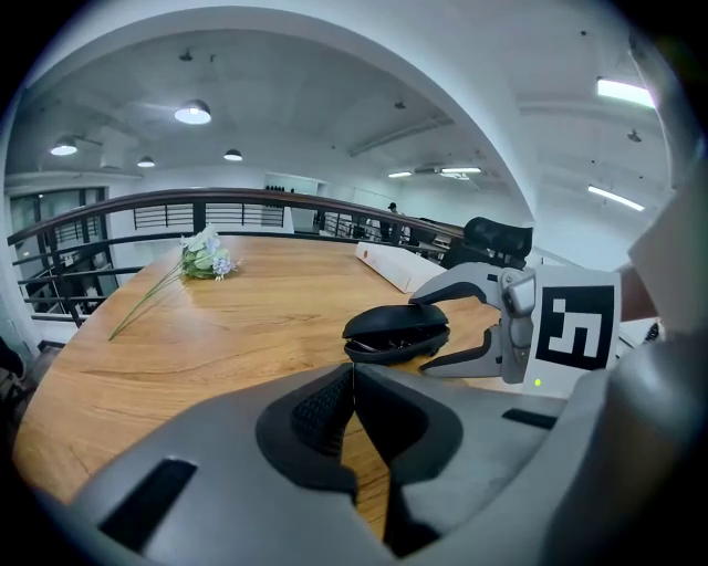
**Question:** How far does the camera sit from the surface at column 413, row 197?
(1) 1810 mm (2) 3148 mm (3) 1041 mm (4) 5475 mm
**Answer:** (4) 5475 mm

**Question:** Distance of the surface at column 325, row 266 from the lens?
(1) 244 mm (2) 499 mm
**Answer:** (2) 499 mm

**Question:** Measure the surface at column 343, row 342 to the surface at column 480, row 374, straight line.
(1) 306 mm (2) 171 mm
**Answer:** (2) 171 mm

**Question:** Depth-wise, how much farther is the surface at column 343, row 342 than the surface at column 325, row 358?
(1) 130 mm (2) 66 mm (3) 33 mm (4) 17 mm
**Answer:** (3) 33 mm

**Question:** How far away does the surface at column 482, row 266 sit from the point where this was shot?
(1) 143 mm (2) 242 mm
**Answer:** (1) 143 mm

**Question:** Guess how far the surface at column 480, row 374 is from the lens.
(1) 185 mm (2) 126 mm (3) 86 mm
**Answer:** (2) 126 mm

**Question:** i need the depth for the surface at column 462, row 274
(1) 77 mm (2) 157 mm (3) 662 mm (4) 323 mm
**Answer:** (2) 157 mm

